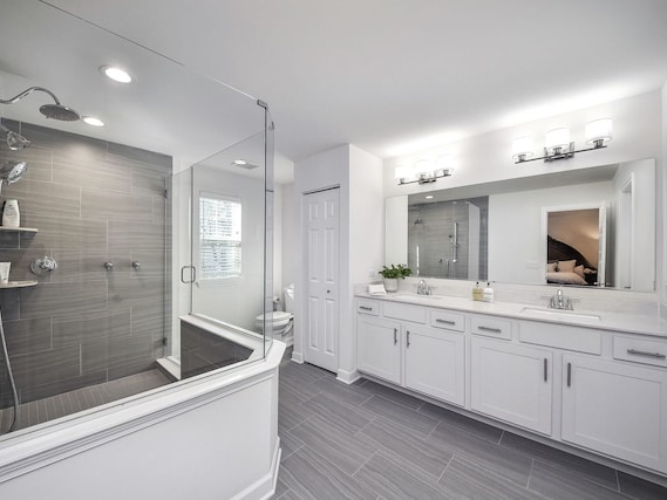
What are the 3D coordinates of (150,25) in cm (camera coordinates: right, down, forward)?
(-91, -112, 134)

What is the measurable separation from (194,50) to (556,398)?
309 centimetres

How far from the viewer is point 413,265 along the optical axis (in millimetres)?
3084

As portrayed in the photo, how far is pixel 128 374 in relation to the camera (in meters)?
1.50

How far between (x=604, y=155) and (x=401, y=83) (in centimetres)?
164

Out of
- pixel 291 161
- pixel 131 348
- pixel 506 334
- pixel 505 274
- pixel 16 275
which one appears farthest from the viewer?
pixel 291 161

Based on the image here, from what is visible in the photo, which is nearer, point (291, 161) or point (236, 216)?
point (236, 216)

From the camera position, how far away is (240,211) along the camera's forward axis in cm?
217

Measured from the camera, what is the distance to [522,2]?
127 cm

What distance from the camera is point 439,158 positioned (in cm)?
285

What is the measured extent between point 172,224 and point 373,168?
217cm

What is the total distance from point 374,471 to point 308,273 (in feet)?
6.60

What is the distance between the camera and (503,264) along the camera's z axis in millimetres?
2529

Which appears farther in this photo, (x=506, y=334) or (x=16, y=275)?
(x=506, y=334)

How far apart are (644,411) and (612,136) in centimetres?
182

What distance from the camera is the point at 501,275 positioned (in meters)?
2.54

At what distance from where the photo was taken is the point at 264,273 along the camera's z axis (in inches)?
75.7

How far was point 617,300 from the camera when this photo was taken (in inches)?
81.4

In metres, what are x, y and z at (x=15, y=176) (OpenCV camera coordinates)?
(-1.41, -0.33, 1.19)

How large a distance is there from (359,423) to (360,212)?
195 cm

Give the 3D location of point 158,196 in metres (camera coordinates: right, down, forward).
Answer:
(-1.23, -0.38, 1.90)

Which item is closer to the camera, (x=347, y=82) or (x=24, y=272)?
(x=24, y=272)

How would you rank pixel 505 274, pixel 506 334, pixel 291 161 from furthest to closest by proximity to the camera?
pixel 291 161, pixel 505 274, pixel 506 334
